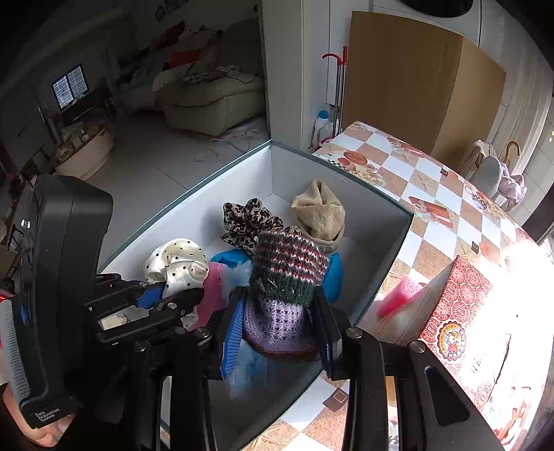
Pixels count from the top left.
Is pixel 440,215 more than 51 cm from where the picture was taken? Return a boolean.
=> False
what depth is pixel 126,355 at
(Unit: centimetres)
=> 5.6 cm from the camera.
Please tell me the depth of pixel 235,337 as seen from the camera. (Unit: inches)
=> I'd say 3.4 in.
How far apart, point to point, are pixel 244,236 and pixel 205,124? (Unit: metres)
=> Around 1.406 m, point to point.
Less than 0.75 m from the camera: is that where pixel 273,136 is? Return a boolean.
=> False
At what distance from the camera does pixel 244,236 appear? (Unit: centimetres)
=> Looks like 25.4 cm.
